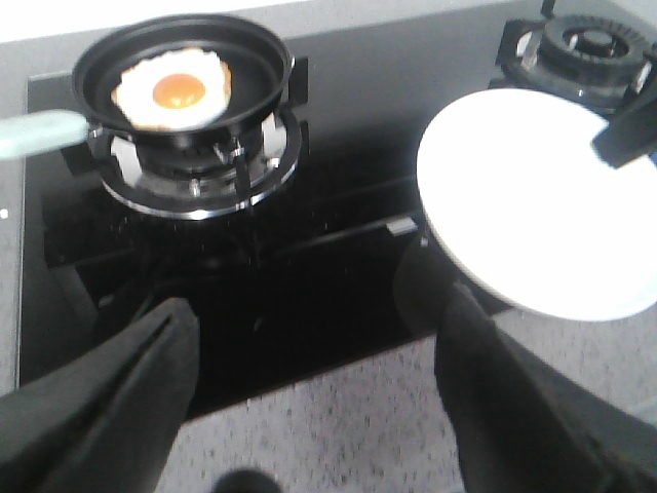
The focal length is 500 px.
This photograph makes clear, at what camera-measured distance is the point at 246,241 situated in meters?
0.382

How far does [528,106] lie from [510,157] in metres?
0.055

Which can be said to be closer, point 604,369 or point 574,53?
point 604,369

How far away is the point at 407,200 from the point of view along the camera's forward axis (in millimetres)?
414

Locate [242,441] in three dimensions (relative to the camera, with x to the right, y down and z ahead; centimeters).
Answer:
(-4.9, 12.2, 28.5)

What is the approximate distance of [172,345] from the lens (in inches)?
3.88

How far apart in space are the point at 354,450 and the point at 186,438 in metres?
0.095

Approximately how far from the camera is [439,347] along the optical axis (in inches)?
4.71

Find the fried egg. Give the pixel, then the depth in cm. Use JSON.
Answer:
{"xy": [171, 91], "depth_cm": 38.5}

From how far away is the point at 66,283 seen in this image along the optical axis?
1.162 ft

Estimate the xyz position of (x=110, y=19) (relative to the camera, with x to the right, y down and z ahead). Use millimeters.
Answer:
(-264, -246, 612)

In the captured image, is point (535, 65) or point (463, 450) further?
point (535, 65)

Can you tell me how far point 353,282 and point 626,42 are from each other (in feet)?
1.338

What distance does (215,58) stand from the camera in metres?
0.420

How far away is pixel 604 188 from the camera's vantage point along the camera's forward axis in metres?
0.349

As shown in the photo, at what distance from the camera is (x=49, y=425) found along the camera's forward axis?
66mm

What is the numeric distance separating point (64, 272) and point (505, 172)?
12.57 inches
